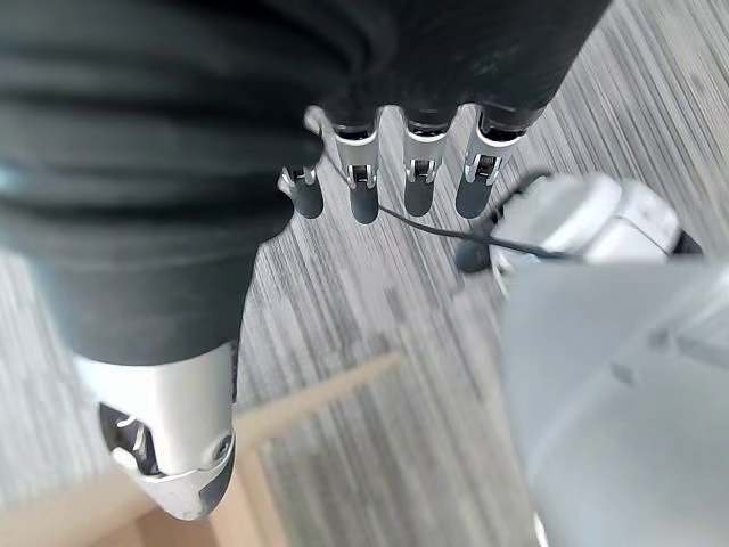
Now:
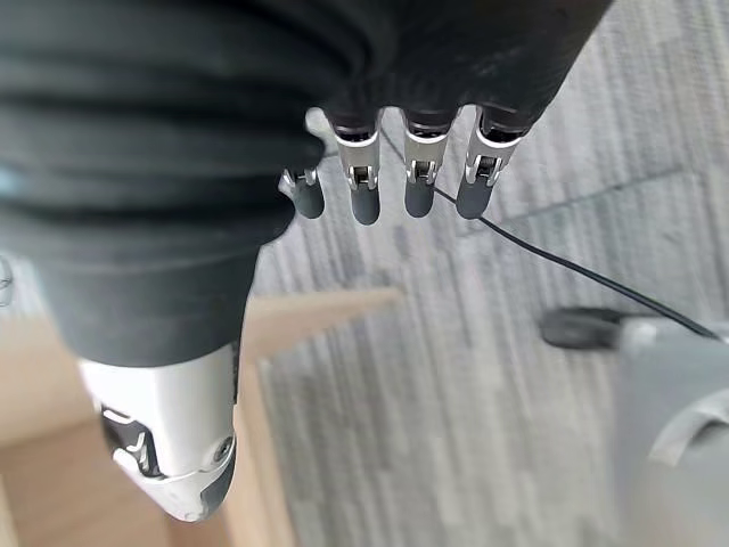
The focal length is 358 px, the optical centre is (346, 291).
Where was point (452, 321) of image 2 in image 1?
[459, 378]
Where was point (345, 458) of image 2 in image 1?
[368, 540]
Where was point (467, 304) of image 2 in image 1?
[471, 359]
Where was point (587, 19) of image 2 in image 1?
on the gripper
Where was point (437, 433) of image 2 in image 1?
[463, 498]
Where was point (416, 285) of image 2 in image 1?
[416, 345]
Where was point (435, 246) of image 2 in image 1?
[429, 304]
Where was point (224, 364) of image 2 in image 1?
on the gripper
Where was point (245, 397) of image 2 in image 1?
[250, 487]
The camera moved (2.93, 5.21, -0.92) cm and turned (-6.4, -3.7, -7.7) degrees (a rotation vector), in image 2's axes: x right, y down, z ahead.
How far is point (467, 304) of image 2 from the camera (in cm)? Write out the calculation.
In image 1: (471, 359)
Lens distortion: small
Corrected for the turn = (471, 359) rotated by (6.4, 3.7, 7.7) degrees = (487, 337)
Disparity in y = 337 - 304 = 33 px
Pixels from centre = 337 - 291 = 46 px
Depth = (focal length × move down - pixels from centre × move ahead) / disparity = (358 × 5.21 - 46 × (-0.92)) / 33 = (1865.18 - (-42.32)) / 33 = 1907.5 / 33 = 57.8 cm
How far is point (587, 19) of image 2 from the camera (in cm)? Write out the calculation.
In image 1: it moves with the camera, so can't triangulate
Estimated depth ≈ 7.0 cm
